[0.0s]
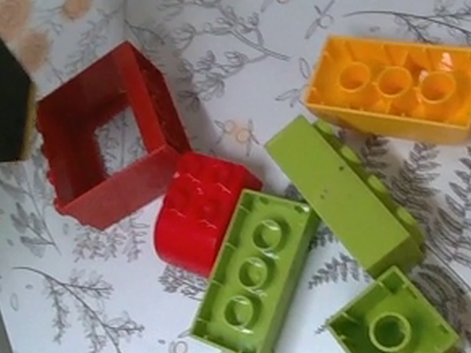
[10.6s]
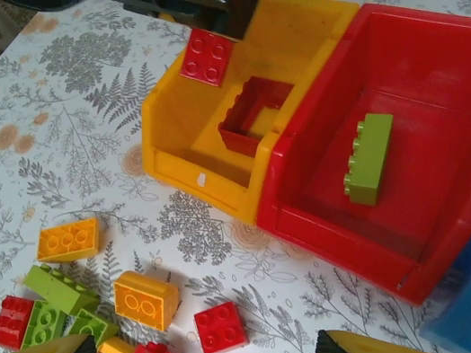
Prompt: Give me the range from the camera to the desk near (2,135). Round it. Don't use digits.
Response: forty-six centimetres

